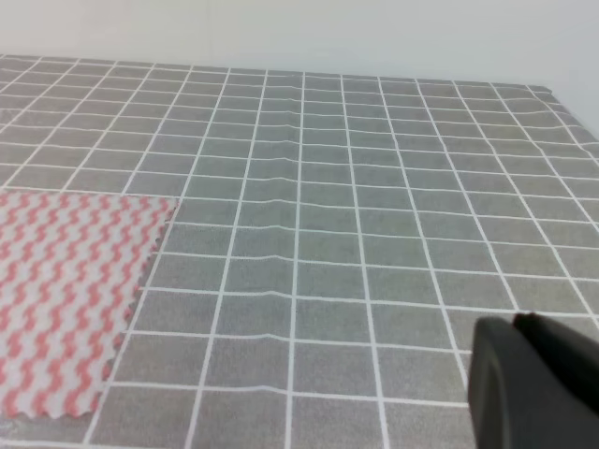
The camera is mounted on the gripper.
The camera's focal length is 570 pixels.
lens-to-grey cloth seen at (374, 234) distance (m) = 0.427
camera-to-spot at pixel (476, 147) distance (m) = 0.563
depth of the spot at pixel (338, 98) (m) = 0.652
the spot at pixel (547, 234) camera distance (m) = 0.440
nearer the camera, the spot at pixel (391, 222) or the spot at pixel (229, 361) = spot at pixel (229, 361)
